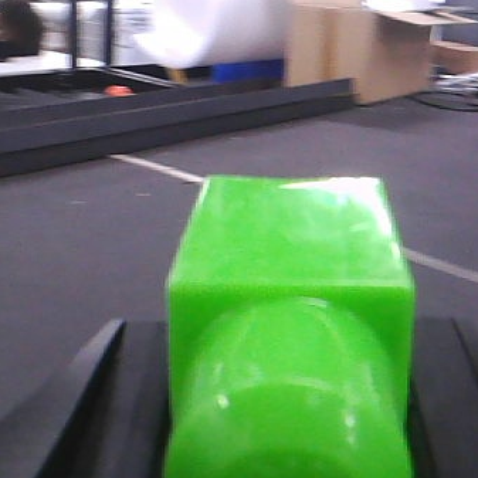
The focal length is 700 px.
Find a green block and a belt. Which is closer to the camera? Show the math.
Green block: pixel (288, 281), depth: about 9.4 cm
Belt: pixel (9, 265), depth: about 82.5 cm
Compare the depths: 9.4 < 82.5
Closer to the camera: green block
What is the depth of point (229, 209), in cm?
11.4
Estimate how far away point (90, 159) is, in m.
1.308
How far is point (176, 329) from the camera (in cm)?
9.4
